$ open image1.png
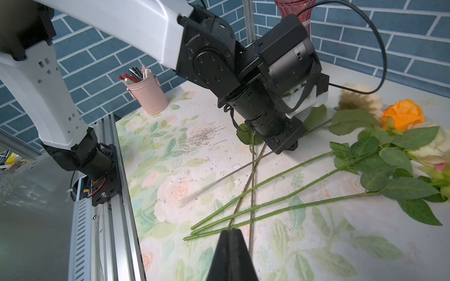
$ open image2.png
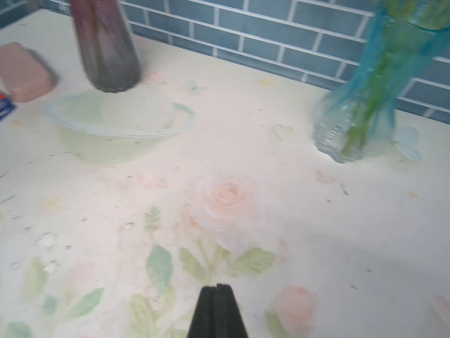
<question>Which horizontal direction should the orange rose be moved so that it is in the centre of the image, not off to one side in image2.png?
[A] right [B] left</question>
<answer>B</answer>
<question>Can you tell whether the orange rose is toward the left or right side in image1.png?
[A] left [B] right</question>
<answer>B</answer>
